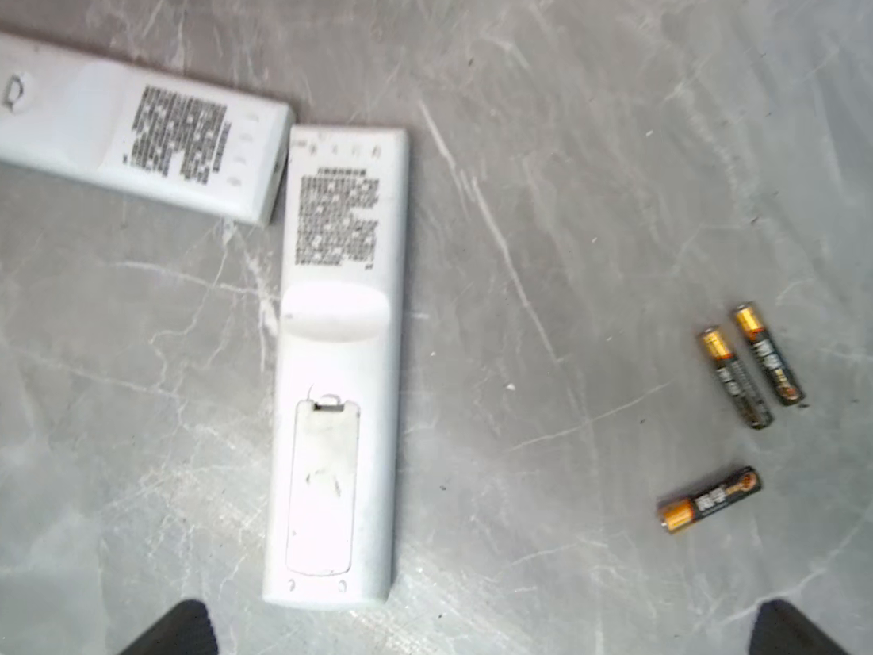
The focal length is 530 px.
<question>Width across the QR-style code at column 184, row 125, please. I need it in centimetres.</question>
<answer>Something like 3.8 centimetres.</answer>
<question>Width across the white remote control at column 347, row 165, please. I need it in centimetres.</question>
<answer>Something like 4.8 centimetres.</answer>
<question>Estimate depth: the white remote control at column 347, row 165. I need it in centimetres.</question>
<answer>Somewhere near 22.0 centimetres.</answer>
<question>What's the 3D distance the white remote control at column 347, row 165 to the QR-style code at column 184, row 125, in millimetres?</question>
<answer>~68 millimetres</answer>
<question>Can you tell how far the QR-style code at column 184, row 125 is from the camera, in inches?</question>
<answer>That's 8.6 inches.</answer>
